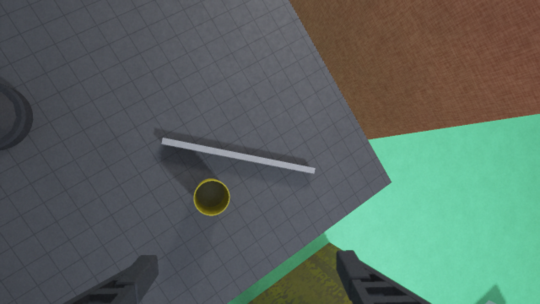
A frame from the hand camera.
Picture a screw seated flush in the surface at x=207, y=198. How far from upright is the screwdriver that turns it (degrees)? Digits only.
0
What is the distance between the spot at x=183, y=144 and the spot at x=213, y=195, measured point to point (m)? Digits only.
0.088
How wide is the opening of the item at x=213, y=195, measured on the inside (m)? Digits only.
0.044
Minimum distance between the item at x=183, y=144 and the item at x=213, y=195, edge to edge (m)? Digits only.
0.036
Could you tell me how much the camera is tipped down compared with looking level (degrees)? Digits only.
77
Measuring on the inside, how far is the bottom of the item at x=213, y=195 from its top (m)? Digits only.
0.063
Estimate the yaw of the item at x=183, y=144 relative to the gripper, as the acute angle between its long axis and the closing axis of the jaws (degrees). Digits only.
12
